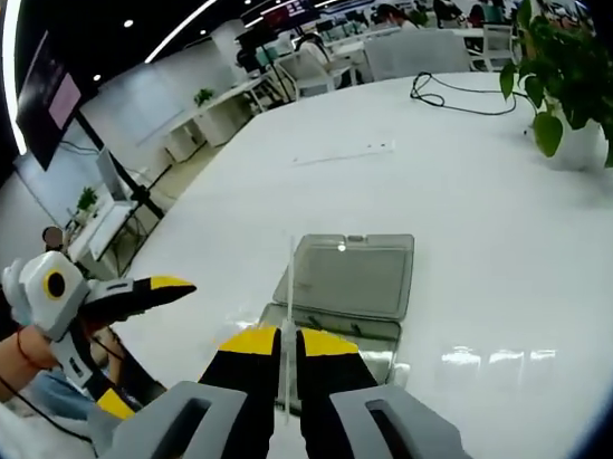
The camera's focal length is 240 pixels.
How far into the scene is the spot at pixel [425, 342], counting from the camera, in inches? Approximately 8.4 in.
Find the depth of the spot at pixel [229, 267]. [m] I'd estimate 0.421 m.
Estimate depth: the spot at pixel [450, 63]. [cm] It's about 70.2 cm away.
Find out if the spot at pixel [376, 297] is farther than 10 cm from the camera Yes
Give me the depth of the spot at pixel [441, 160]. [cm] It's about 39.0 cm away.
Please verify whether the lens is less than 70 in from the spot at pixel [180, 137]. No
